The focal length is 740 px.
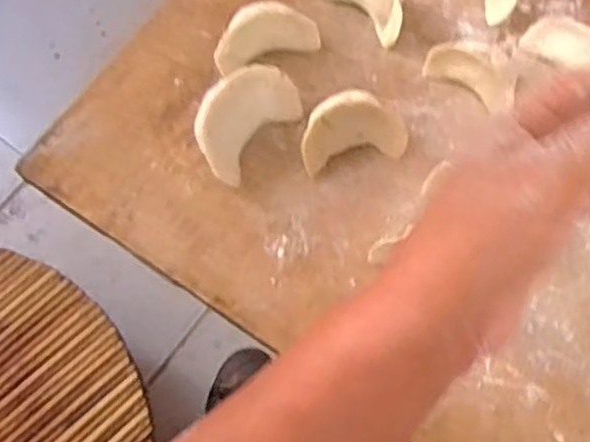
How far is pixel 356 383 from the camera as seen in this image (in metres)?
0.280

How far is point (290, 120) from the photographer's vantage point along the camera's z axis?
418 mm

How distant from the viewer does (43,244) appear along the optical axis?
0.868m

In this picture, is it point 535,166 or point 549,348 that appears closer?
point 535,166

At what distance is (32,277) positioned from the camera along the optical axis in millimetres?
729

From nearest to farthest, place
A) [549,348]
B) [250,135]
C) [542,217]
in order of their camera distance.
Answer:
[542,217] < [549,348] < [250,135]

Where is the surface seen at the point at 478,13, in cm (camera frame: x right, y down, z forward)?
(10.8, -12.2, 43.6)

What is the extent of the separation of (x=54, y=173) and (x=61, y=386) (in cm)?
36.4

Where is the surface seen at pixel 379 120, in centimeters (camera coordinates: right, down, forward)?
(4.6, -5.4, 40.0)

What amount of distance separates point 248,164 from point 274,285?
69 millimetres

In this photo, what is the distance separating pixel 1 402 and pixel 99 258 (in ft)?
0.701

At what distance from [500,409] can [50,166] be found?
0.266m

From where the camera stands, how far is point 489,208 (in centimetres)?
26.2

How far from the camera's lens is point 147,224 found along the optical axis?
0.397 metres

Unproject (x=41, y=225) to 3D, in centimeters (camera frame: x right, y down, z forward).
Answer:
(-29.4, 0.5, 86.8)

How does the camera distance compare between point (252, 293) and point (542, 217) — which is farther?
point (252, 293)

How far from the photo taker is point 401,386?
0.284 m

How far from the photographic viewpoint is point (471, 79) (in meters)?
0.411

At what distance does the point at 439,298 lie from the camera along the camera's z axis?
265 mm

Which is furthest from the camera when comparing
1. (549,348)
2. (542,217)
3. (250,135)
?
(250,135)

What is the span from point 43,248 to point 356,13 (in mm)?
562

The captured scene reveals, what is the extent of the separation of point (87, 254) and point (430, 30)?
54.7 cm
